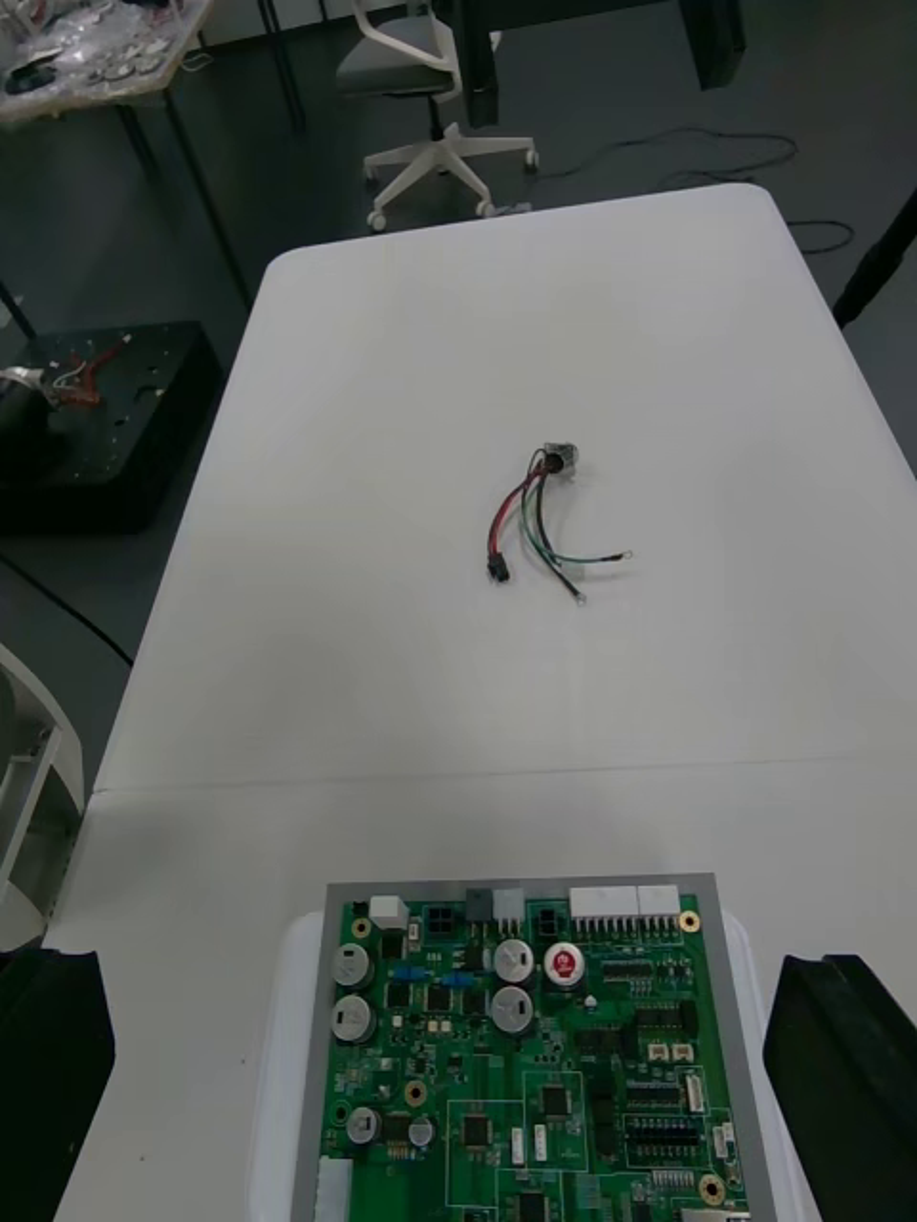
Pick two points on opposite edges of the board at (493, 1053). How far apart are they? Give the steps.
True size: about 17.1 cm
Edge pixels: (329, 1053), (721, 1053)
Size in the image = 721 - 329 = 392 px
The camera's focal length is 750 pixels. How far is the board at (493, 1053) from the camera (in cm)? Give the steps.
Depth = focal length * true size / size in the image = 750 * 17.1 / 392 = 32.7 cm
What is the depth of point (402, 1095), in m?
0.324
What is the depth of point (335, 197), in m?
2.898
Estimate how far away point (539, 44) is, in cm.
363.9
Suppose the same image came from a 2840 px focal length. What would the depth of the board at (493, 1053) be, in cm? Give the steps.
Depth = focal length * true size / size in the image = 2840 * 17.1 / 392 = 123.9 cm
